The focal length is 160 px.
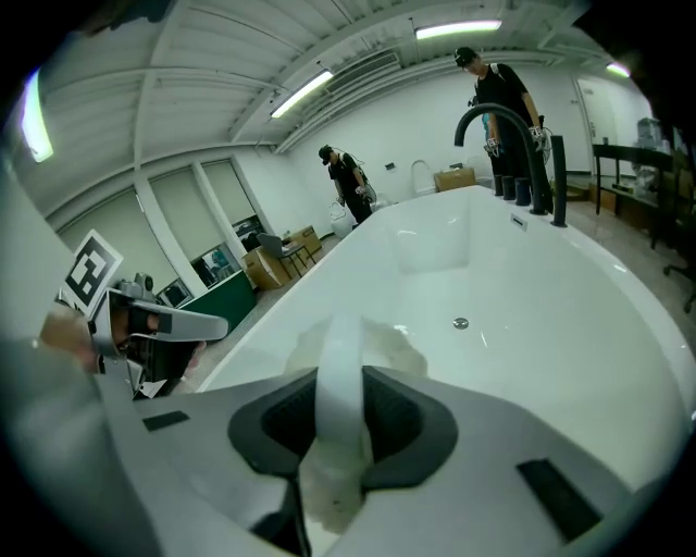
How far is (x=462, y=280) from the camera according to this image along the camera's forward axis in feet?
2.72

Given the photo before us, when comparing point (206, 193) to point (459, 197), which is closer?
point (459, 197)

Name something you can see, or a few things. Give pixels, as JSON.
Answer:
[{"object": "cloth", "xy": [339, 326]}]

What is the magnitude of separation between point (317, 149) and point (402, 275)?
3.63 metres

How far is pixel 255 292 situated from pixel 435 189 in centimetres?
347.9

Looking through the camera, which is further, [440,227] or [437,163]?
[437,163]

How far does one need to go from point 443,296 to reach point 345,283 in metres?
0.54

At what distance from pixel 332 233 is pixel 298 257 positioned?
1.95 m

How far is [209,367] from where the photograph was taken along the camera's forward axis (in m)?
1.28

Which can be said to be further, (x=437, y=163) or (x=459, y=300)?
(x=437, y=163)

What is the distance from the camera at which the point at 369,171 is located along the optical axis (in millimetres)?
2968

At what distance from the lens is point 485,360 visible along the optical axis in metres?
0.45

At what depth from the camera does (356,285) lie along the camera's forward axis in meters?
0.70

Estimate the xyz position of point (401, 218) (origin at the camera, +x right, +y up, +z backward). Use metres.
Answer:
(0.370, 0.465, -1.066)

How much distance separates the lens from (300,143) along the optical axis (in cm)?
297.4

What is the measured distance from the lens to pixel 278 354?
1.217 ft

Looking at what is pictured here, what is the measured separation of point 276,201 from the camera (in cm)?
301.2

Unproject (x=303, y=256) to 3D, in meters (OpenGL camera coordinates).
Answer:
(-0.763, 0.493, -2.733)
